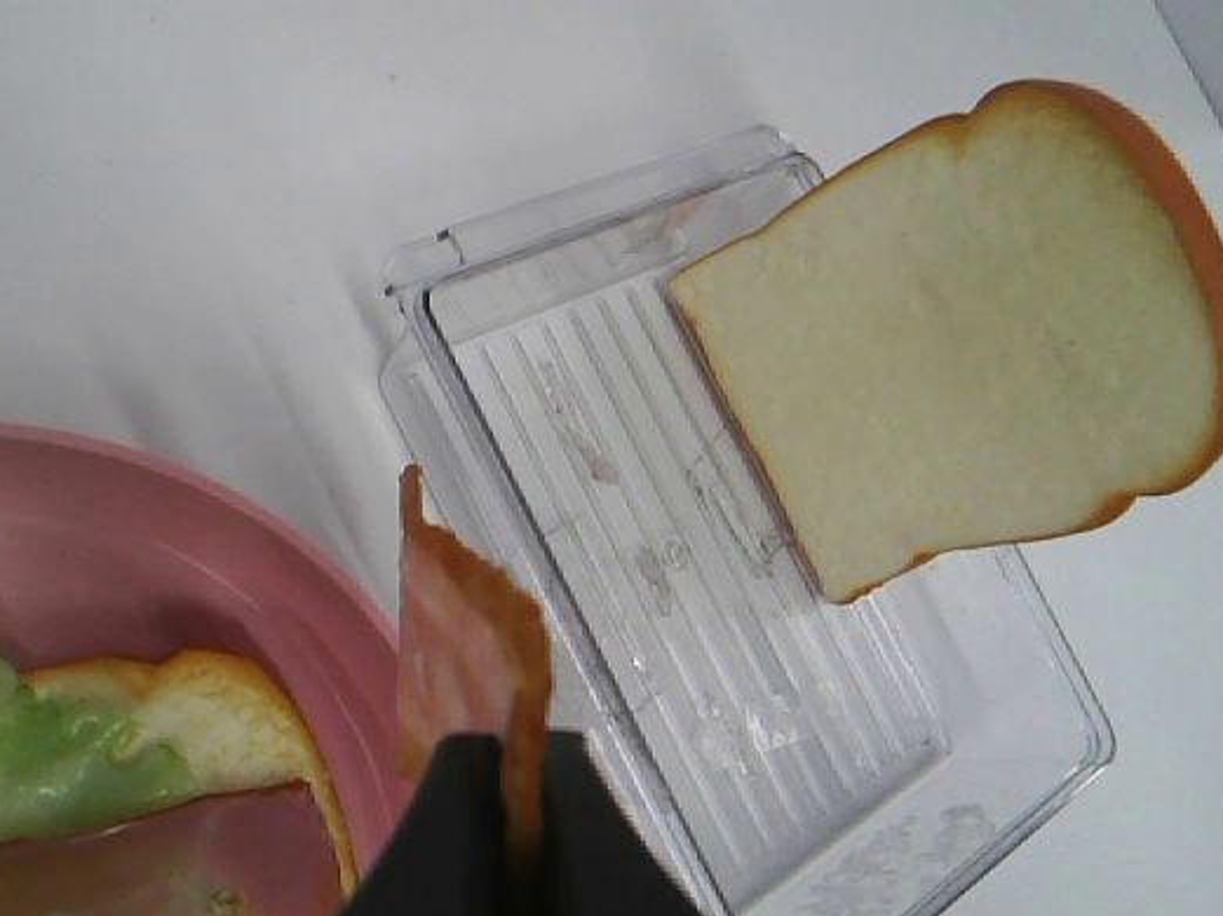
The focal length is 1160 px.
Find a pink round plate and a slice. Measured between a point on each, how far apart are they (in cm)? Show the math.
Pink round plate: pixel (45, 546), depth ≈ 25.2 cm
Slice: pixel (980, 341), depth ≈ 27.5 cm
Gap in the image plane ≈ 21.7 cm
Depth gap = 27.5 − 25.2 = 2.3 cm
Straight-line distance = √(gap in the image plane² + depth gap²) = √(21.7² + 2.3²) = 21.8 cm
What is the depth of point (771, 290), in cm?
31.7
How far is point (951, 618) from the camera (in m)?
0.365
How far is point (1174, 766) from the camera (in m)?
0.393
